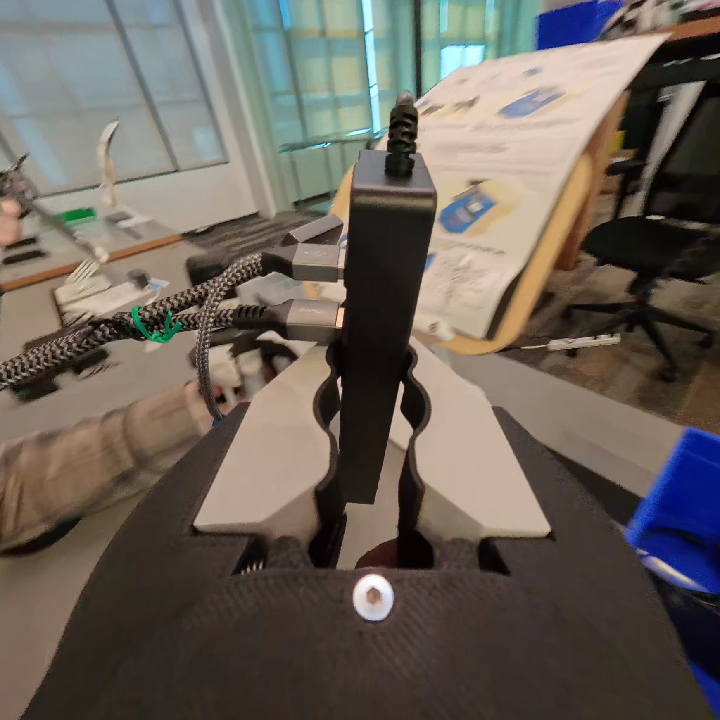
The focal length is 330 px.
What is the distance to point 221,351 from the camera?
0.312 metres

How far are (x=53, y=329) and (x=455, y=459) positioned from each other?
1425mm

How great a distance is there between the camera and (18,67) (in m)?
3.486

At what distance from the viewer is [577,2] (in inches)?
42.60

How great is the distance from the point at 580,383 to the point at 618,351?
36.5cm

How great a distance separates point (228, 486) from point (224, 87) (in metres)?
5.943

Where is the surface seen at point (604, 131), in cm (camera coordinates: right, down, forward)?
(145.1, -134.7, 196.4)

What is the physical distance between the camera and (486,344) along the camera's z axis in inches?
13.38

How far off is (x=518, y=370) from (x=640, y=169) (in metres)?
1.515

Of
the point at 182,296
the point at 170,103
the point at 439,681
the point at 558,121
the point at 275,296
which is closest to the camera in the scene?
the point at 439,681

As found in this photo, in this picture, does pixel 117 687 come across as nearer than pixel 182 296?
Yes

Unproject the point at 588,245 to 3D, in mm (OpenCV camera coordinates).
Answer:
(1010, -499, 1447)

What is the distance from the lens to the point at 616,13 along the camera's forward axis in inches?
42.24

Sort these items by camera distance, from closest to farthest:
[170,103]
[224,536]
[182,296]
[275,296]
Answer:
1. [224,536]
2. [182,296]
3. [275,296]
4. [170,103]

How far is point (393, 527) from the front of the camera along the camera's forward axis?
14.37 inches

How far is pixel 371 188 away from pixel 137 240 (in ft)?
7.095

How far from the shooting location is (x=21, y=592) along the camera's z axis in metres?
0.368

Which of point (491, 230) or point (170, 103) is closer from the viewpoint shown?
point (491, 230)

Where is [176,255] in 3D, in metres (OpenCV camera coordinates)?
(-0.853, -0.486, 1.604)

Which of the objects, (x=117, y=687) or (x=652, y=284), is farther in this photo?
(x=652, y=284)

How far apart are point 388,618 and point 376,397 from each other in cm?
8.0

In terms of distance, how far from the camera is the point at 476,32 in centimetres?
491.4

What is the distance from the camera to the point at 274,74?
4.860 m
